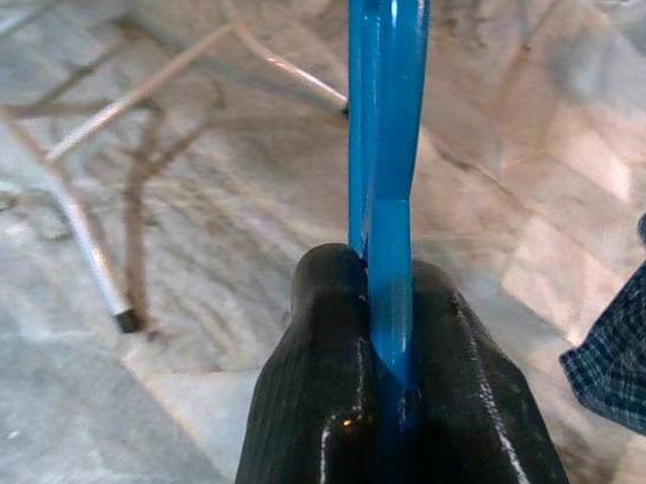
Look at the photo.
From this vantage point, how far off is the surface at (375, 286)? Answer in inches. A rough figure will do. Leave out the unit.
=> 3
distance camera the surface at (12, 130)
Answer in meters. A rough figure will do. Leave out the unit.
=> 0.60
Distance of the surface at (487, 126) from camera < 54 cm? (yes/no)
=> No
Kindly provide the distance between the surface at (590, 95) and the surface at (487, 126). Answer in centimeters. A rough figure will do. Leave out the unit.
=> 23
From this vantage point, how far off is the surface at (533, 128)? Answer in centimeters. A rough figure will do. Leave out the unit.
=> 85
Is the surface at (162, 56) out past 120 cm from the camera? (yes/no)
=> No
